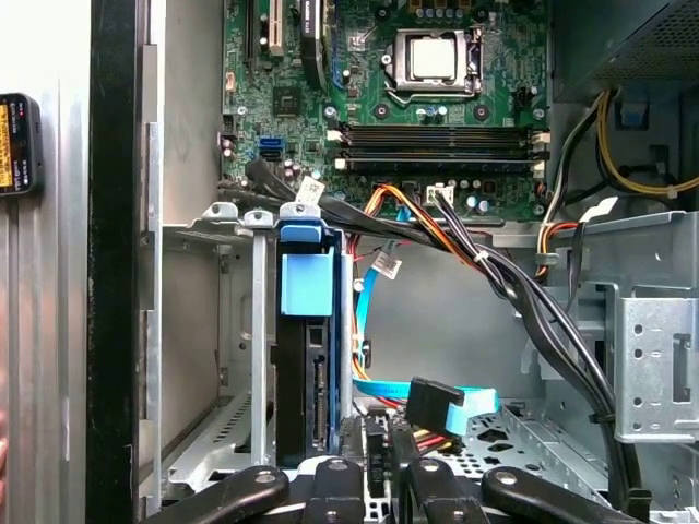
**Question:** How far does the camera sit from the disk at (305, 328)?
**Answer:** 18.8 cm

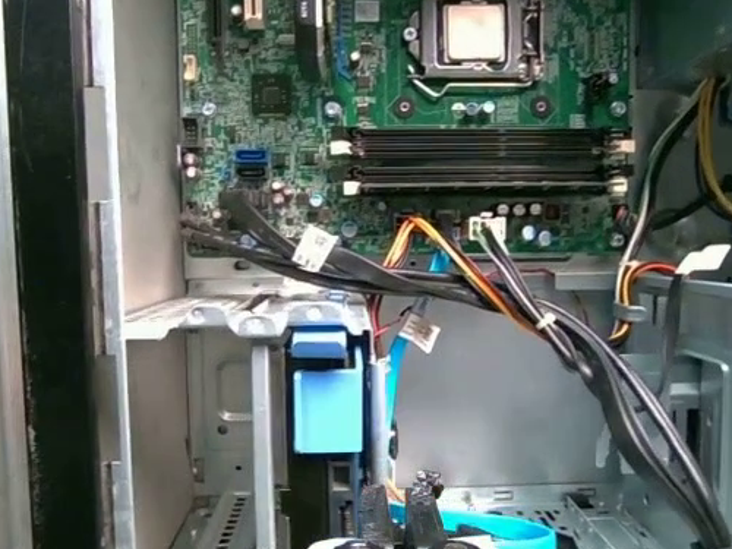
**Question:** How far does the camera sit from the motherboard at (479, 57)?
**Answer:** 31.0 cm

